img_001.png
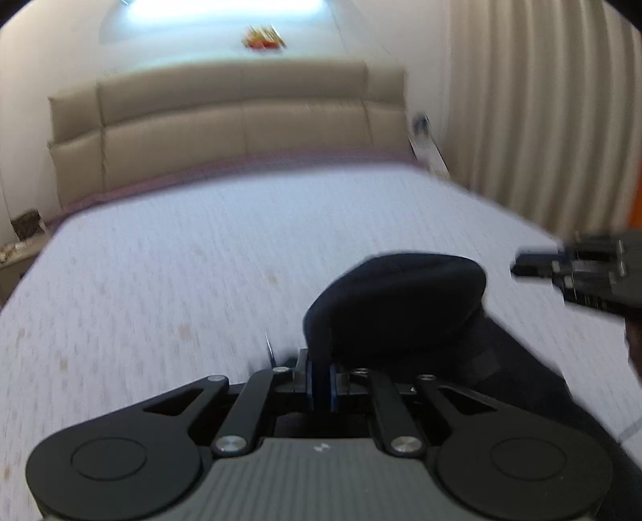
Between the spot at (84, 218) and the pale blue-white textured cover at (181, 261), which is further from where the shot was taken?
The spot at (84, 218)
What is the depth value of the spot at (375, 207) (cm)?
90.2 cm
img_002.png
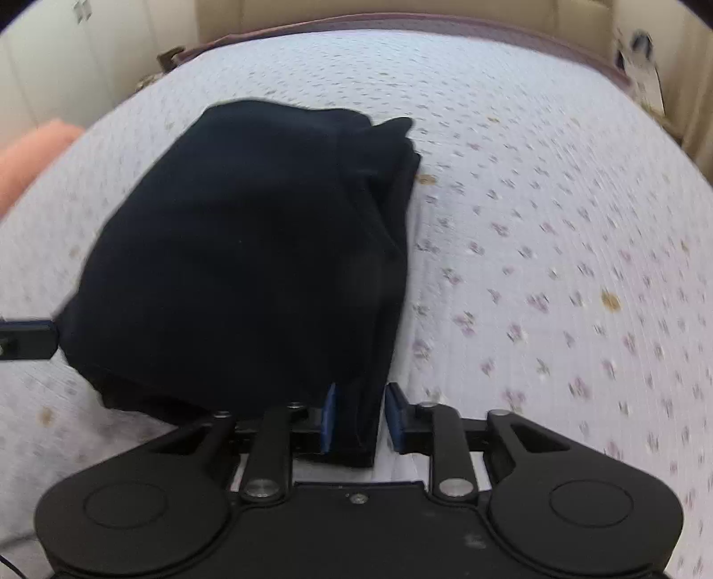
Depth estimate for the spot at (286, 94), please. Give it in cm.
55.1 cm
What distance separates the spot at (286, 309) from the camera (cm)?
16.7 cm
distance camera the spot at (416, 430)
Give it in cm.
9.2 cm
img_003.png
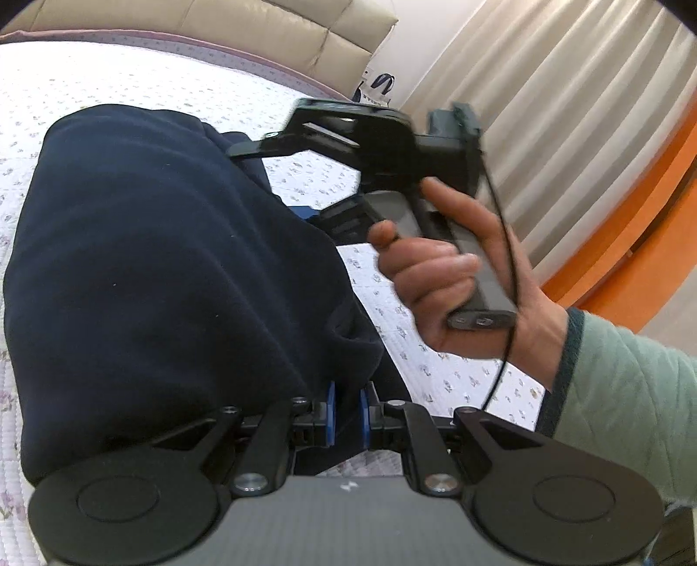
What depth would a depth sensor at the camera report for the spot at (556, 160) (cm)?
100.8 cm
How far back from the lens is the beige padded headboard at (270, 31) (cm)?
100.8 cm
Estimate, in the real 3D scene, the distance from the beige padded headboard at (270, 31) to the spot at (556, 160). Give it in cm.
132.3 cm
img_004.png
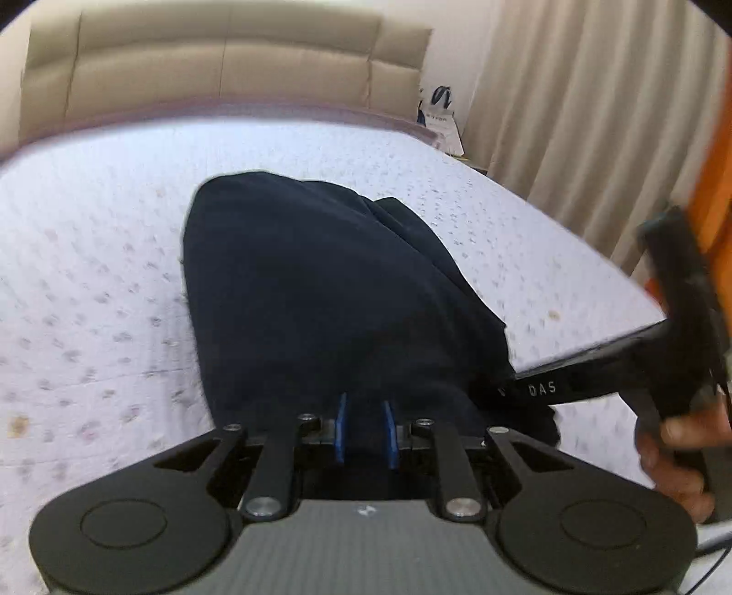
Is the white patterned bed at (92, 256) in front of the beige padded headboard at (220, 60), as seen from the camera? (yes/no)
Yes
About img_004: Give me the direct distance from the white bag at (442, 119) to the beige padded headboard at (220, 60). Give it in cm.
130.7 cm
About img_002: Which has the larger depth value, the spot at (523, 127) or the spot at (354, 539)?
The spot at (523, 127)
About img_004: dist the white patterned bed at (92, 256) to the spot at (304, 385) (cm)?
35.4 cm
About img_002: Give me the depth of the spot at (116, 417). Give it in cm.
19.8 cm
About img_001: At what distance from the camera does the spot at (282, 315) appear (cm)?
46.4 cm
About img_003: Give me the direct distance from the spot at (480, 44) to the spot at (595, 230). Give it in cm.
125.5 cm
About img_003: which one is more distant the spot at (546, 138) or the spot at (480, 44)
The spot at (480, 44)
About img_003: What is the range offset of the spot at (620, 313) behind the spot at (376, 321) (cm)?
48.1 cm
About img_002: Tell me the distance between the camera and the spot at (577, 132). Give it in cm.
46.1 cm
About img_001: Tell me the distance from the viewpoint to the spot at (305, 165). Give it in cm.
131.7 cm
